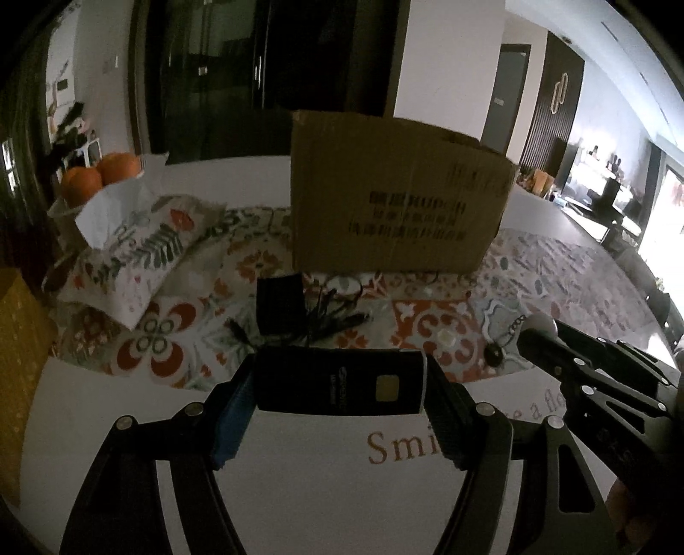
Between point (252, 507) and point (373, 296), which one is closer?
point (252, 507)

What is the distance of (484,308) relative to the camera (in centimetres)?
26.6

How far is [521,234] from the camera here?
42.6cm

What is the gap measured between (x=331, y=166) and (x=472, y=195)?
141 mm

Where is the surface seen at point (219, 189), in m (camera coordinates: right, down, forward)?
(-0.219, -0.184, 0.421)

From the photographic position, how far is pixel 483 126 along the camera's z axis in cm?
120.9

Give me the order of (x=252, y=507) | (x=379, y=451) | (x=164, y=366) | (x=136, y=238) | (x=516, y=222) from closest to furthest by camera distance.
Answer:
(x=252, y=507), (x=379, y=451), (x=164, y=366), (x=136, y=238), (x=516, y=222)

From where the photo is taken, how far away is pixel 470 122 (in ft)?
3.924

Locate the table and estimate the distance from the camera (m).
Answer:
[299, 491], 0.132 m

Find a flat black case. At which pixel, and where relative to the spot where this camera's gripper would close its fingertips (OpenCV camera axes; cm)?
(340,387), offset (0.1, 0.2, -3.5)

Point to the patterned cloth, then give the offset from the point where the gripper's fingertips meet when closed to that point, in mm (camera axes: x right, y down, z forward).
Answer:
(535, 273), offset (312, -61, 203)

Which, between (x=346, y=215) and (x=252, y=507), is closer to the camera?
(x=252, y=507)

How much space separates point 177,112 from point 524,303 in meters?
1.815

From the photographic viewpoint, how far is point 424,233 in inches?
9.99

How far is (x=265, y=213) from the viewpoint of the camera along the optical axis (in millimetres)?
363

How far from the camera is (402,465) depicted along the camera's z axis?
149 millimetres

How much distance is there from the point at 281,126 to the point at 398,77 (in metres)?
0.919

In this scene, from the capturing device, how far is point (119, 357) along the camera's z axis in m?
0.175

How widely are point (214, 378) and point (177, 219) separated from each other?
7.36 inches

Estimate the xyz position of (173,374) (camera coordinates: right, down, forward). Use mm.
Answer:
(-136, 69, 177)
